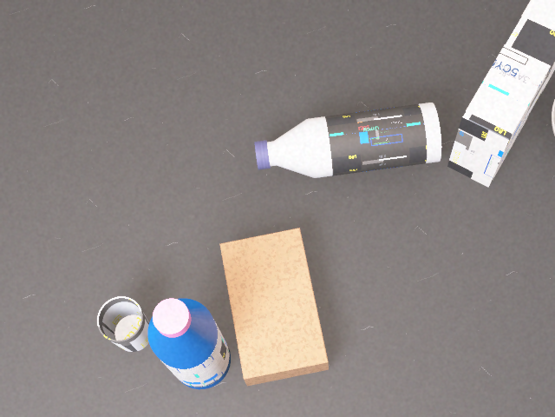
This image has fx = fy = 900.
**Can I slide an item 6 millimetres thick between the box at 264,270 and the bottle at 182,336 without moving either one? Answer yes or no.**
Yes.

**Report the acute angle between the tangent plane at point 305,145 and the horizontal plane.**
Approx. 30 degrees.

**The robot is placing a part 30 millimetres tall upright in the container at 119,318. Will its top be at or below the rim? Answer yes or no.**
Yes.

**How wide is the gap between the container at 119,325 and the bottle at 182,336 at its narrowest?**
Approx. 24 millimetres.

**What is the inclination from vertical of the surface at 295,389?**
Approx. 90 degrees.

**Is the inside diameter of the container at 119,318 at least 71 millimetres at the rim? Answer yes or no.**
No.

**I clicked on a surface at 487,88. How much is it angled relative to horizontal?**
Approx. 0 degrees.

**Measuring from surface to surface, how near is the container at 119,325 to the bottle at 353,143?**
Approx. 190 millimetres.

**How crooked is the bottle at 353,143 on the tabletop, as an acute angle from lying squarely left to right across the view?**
Approx. 7 degrees.

